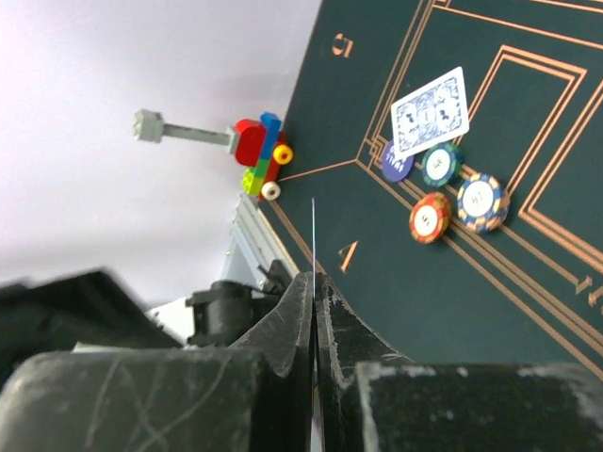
less depth (point x=566, y=346 vs point x=356, y=191): Point x=566, y=346.
camera distance difference point x=301, y=162 vs point x=10, y=365: 15 in.
viewer distance to point x=578, y=223: 11 in.
excess range of point x=418, y=204 relative to point x=104, y=345: 5 in.
